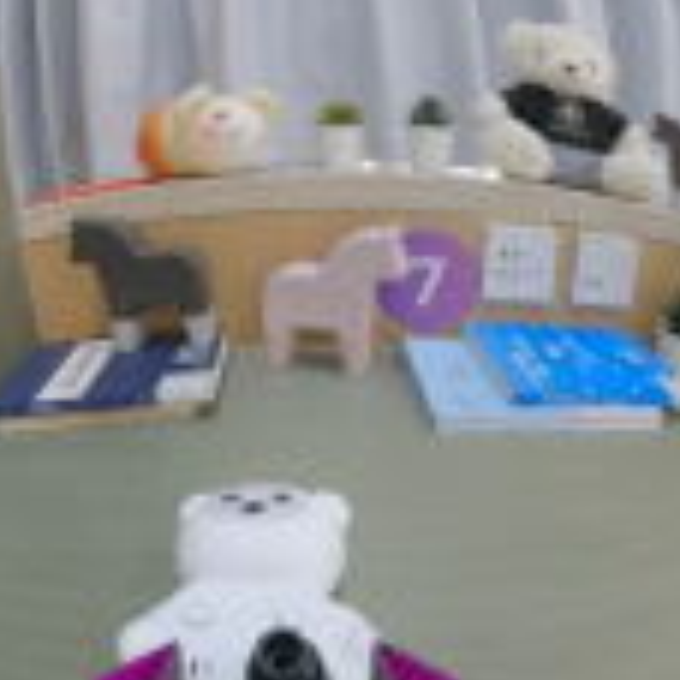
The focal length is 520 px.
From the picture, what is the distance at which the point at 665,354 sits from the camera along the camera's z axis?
1.791ft

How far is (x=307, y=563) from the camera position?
225mm

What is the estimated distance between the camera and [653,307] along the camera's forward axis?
0.581 meters

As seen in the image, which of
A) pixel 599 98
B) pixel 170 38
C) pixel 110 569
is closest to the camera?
pixel 110 569

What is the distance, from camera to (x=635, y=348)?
545mm

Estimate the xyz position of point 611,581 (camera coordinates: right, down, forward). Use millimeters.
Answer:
(174, 136, 265)

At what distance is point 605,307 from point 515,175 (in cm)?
18.7

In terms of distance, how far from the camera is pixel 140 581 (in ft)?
0.874

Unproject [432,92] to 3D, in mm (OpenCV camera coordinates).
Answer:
(178, -456, 863)

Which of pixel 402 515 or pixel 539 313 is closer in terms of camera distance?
pixel 402 515

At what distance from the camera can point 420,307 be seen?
0.573 metres

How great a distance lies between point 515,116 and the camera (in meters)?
0.597

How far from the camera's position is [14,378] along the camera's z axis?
467 mm

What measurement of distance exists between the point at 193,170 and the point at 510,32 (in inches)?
18.14

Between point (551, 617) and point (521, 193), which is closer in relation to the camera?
point (551, 617)

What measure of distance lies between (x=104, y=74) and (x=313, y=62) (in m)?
0.388

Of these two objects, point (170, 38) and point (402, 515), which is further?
point (170, 38)

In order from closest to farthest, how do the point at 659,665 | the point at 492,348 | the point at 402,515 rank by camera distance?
the point at 659,665 < the point at 402,515 < the point at 492,348

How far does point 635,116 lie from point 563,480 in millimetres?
963

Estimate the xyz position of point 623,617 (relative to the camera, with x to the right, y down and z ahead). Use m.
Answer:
(0.172, 0.147, 0.237)

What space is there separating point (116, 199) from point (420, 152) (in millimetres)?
351

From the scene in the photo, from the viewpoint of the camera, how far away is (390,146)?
2.964 feet

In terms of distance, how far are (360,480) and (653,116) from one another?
1076mm
